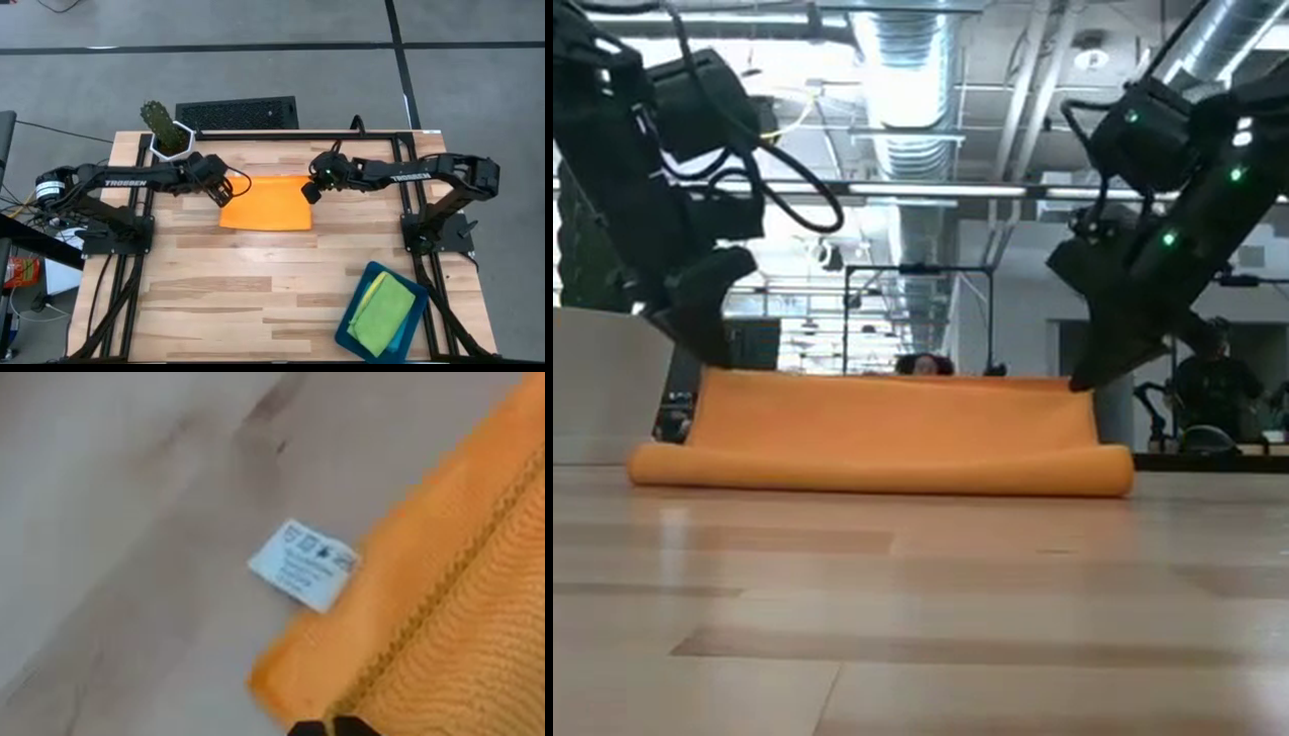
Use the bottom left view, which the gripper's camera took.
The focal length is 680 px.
- the small white label at (304, 564) width (real): 2.7 centimeters
- depth reading for the small white label at (304, 564): 20.2 centimeters
